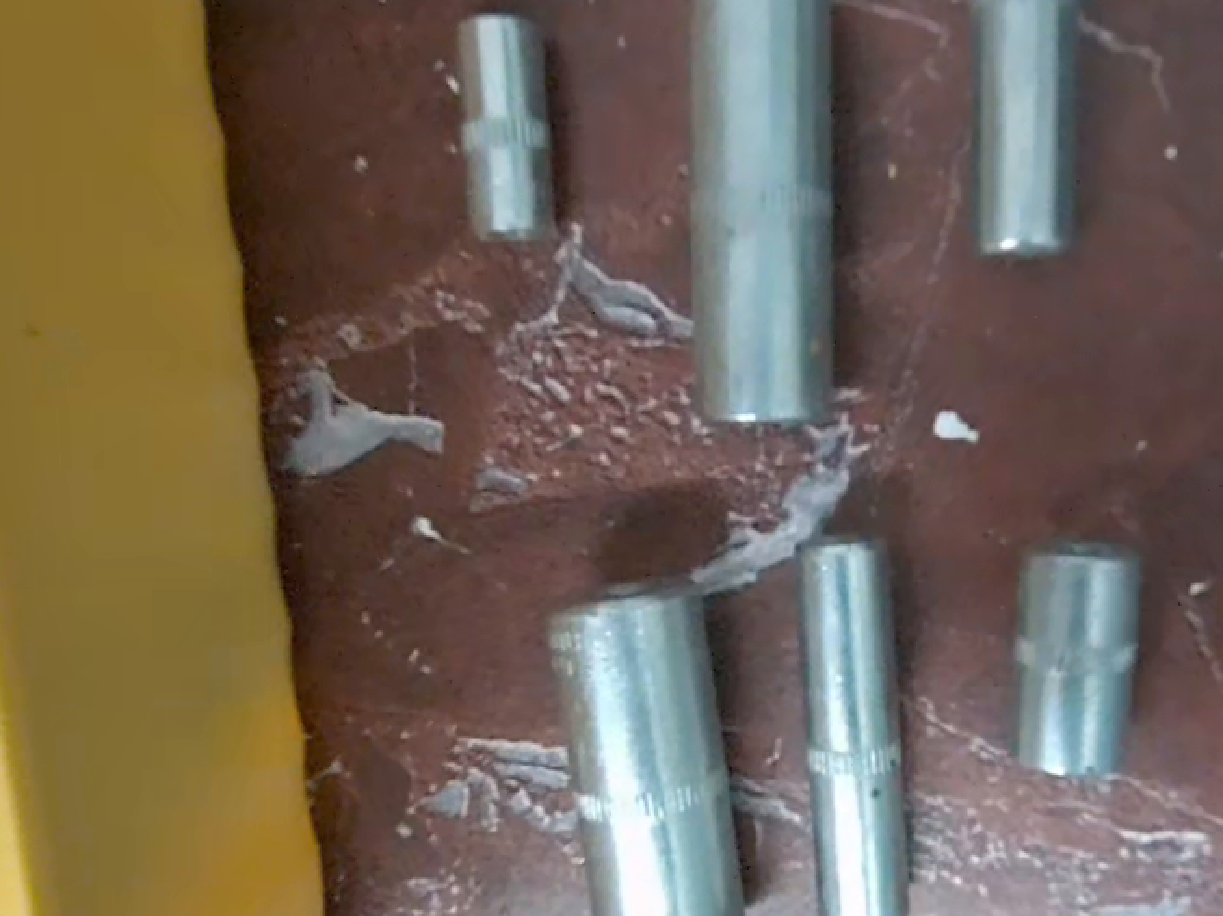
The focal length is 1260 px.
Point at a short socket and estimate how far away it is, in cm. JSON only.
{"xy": [1073, 582], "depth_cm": 14.5}
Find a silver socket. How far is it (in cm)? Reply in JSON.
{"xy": [651, 785], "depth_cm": 15.8}
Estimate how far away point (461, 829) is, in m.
0.186
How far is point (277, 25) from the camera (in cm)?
17.2
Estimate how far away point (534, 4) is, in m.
0.162
